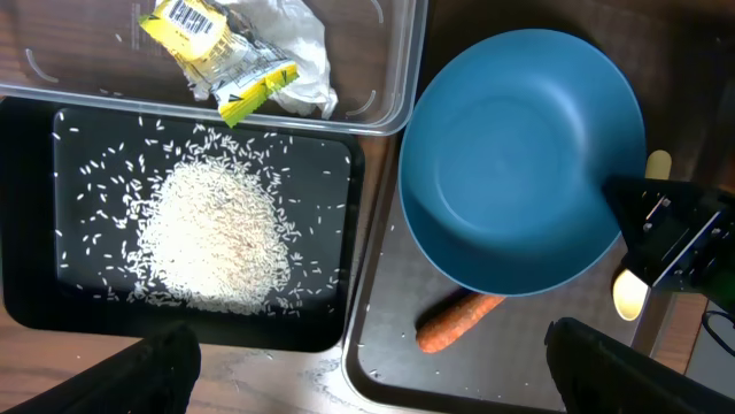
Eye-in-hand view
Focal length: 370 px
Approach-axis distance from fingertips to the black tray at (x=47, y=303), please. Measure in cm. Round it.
18

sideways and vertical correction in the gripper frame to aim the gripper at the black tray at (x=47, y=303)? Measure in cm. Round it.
left by 28, then down by 14

